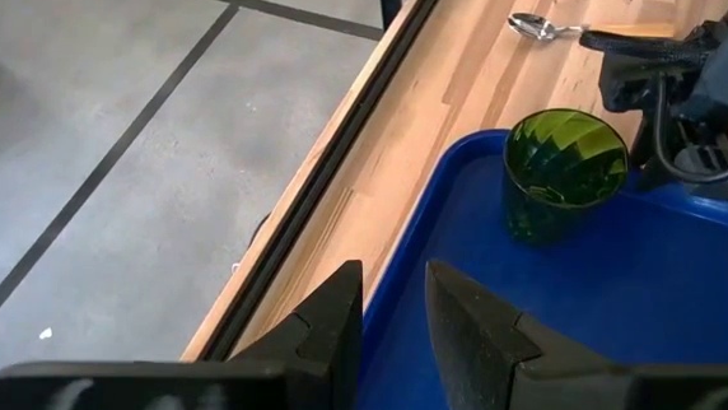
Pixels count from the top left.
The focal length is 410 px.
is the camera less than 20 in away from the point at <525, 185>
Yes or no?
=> Yes.
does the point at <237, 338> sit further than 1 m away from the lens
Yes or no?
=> No.
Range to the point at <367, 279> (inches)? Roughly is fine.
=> Roughly 16 in.
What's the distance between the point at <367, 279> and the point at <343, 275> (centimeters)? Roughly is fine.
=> Roughly 33 cm.
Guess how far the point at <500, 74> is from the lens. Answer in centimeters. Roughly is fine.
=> Roughly 50 cm.
